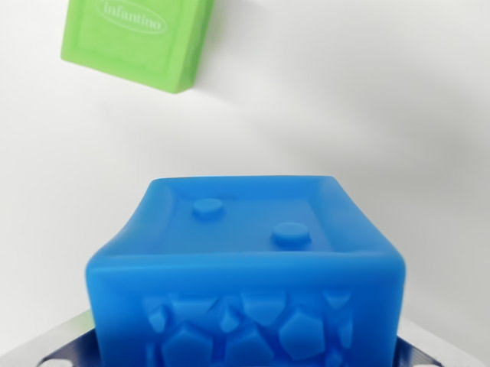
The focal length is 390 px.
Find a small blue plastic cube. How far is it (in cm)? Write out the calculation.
Location: (249, 271)
Endpoints: (87, 271), (404, 271)
Size in the image = 404 - 87 = 317 px
Physical size: about 5.7 cm
Depth = focal length * physical size / size in the image = 390 * 5.7 / 317 = 7.0 cm
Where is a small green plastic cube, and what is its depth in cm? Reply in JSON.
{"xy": [147, 42], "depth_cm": 17.4}
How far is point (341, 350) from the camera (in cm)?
7.6
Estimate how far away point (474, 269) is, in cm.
26.5
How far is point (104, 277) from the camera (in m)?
0.069
